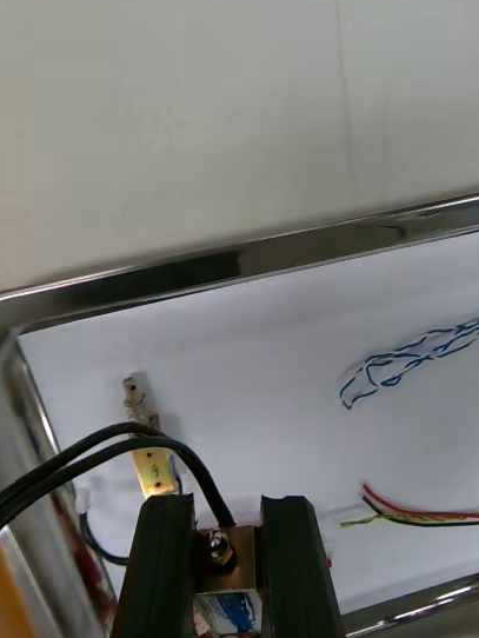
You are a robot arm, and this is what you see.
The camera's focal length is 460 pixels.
### Using depth, how far is the spot at (18, 377) from the spot at (13, 631)? Answer in centimetres. No need to be exact.
14 cm.

### Now determine: the spot at (74, 233) or the spot at (387, 256), which is farther from the camera?
The spot at (387, 256).

### Which is closest to the camera between the spot at (161, 64) and the spot at (18, 377)?
The spot at (161, 64).

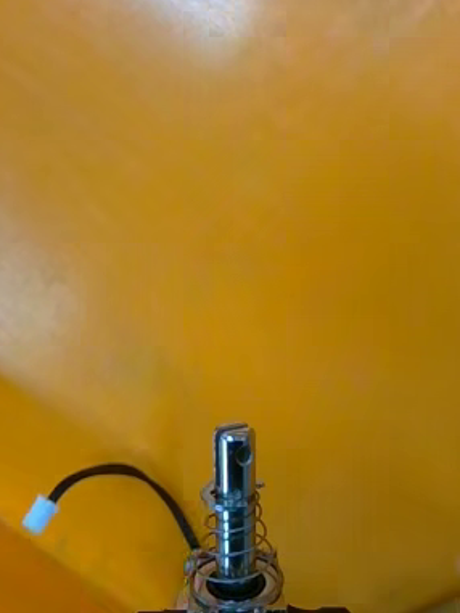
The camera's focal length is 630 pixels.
### Using depth, how far is the spot at (126, 271) from the spot at (398, 253)? Answer in centimetres. No need to be exact.
7 cm.

### Now determine: the spot at (393, 251) or the spot at (87, 541), which is farther from the camera?
The spot at (87, 541).

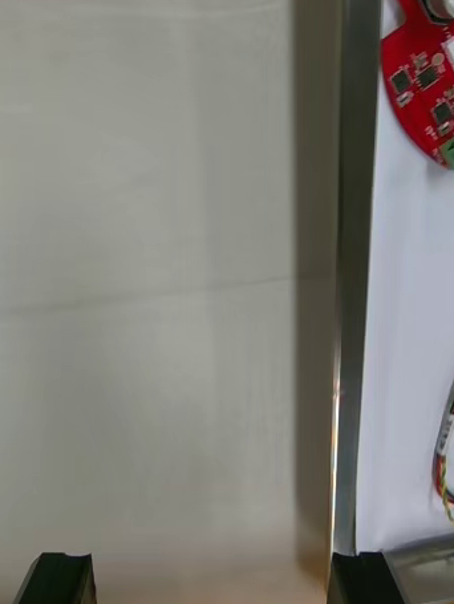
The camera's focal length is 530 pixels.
### Using depth, how far is the spot at (416, 493) from the spot at (377, 92)? Answer in centimetres. No need to be exact.
20 cm.

### Now determine: the spot at (49, 467) or the spot at (416, 493), which is farther from the camera?
The spot at (416, 493).

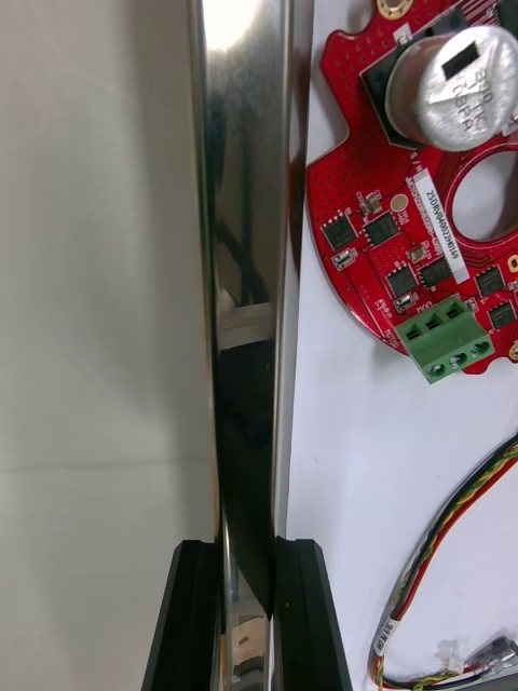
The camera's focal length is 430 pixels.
### Using depth, how far is the spot at (445, 459) from the spot at (200, 421)? Answer in centimetres. No need to be exact.
9 cm.

### Now determine: the spot at (152, 161) or the spot at (445, 459), which is farther from the camera?
The spot at (445, 459).

